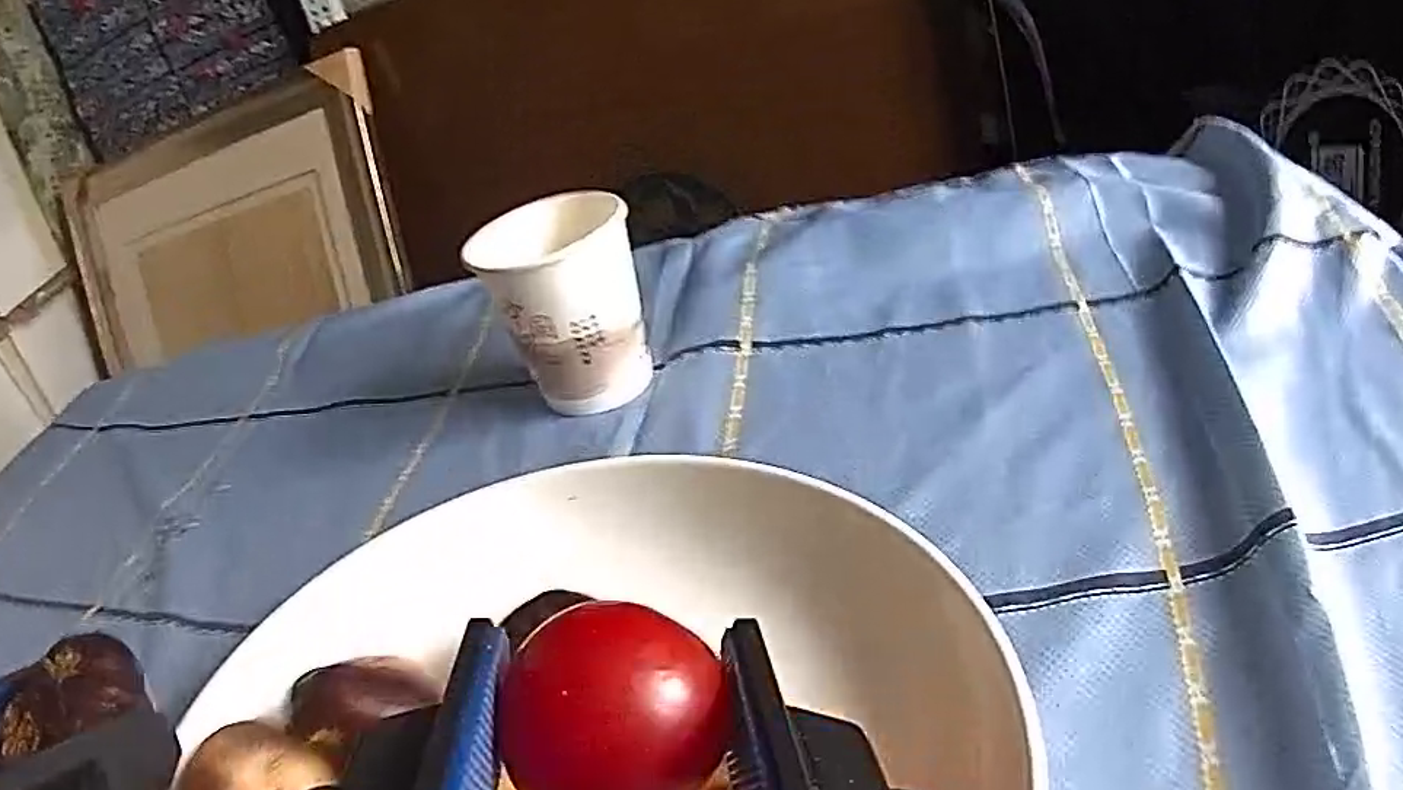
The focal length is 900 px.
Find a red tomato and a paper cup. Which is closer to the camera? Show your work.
Red tomato: pixel (614, 725), depth ≈ 10.3 cm
Paper cup: pixel (557, 264), depth ≈ 36.0 cm
Depths: 10.3 < 36.0
Answer: red tomato
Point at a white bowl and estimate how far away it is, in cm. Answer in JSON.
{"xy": [882, 639], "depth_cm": 23.9}
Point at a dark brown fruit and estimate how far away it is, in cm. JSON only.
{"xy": [80, 685], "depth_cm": 14.4}
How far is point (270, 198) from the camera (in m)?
1.26
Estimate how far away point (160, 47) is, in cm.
131.2
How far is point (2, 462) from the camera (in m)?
1.27
